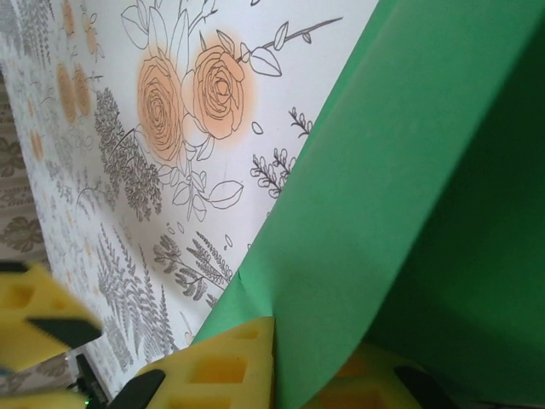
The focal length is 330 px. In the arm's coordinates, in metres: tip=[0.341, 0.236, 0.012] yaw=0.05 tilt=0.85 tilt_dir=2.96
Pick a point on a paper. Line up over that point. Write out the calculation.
Paper: pixel (399, 196)
Spot straight below the gripper: (289, 325)
Error right in the image ≈ 0.037 m
Error up in the image ≈ 0.047 m
Image right, in the arm's axes = (cos(yaw), sin(yaw)) = (cos(0.05), sin(0.05)) = (0.999, 0.050)
Image up, in the arm's axes = (-sin(yaw), cos(yaw)) = (-0.050, 0.999)
Move = error right × image right + error up × image up = 0.037 × (0.999, 0.050) + 0.047 × (-0.050, 0.999) = (0.035, 0.049) m
Goal = tip + move = (0.341, 0.236) + (0.035, 0.049) = (0.376, 0.285) m
Length of the move = √(0.035² + 0.049²) = 0.060 m
Lined up before moving (within 0.02 m)? 0.060 ≥ 0.02, so no
